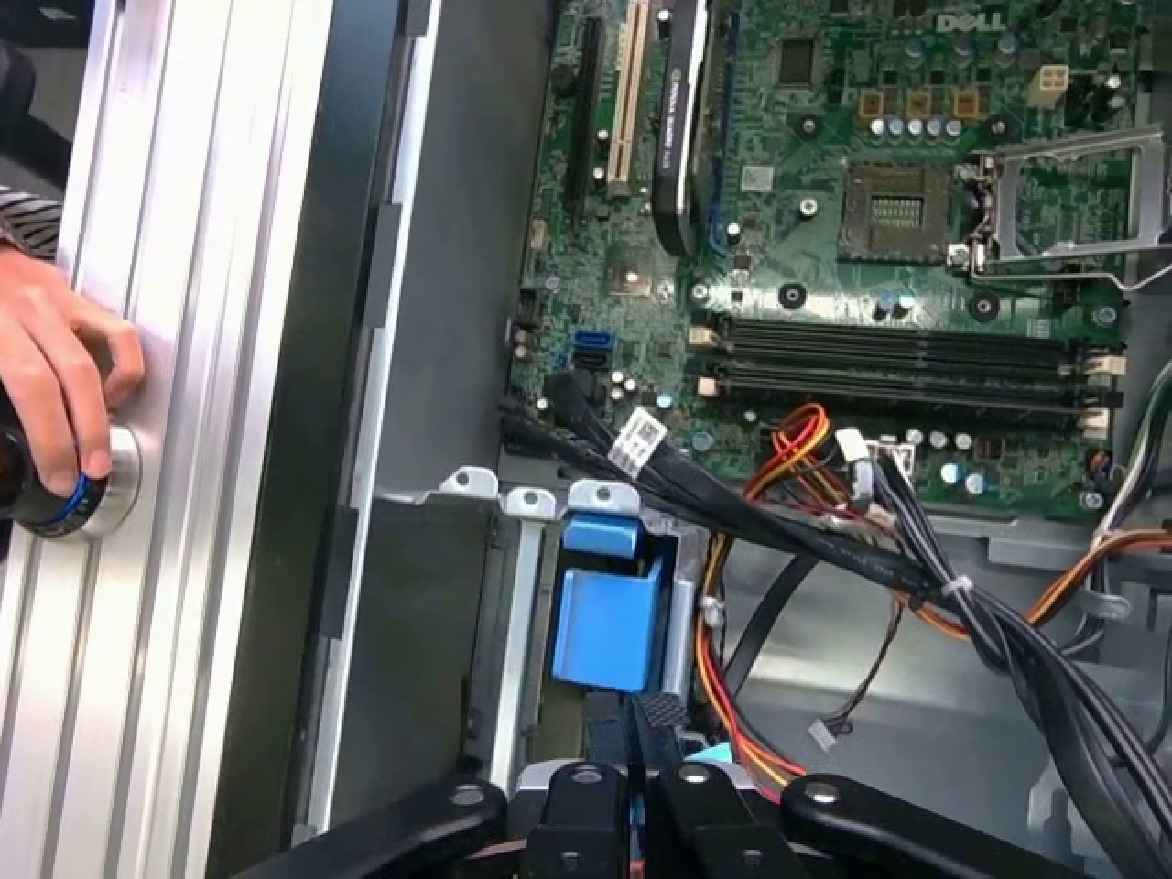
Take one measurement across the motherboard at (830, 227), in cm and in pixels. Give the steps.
True size ~ 24.4 cm
Edges: (535, 186), (1137, 270)
Size in pixels = sqrt((1137 - 535)**2 + (270 - 186)**2) = 608 px
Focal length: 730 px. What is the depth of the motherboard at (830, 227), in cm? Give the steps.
Depth = focal length * true size / size in pixels = 730 * 24.4 / 608 = 29.3 cm
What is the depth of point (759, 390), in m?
0.28
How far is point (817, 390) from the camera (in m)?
0.27
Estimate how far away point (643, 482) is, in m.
0.25
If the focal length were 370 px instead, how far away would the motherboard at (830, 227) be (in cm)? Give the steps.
Depth = focal length * true size / size in pixels = 370 * 24.4 / 608 = 14.8 cm
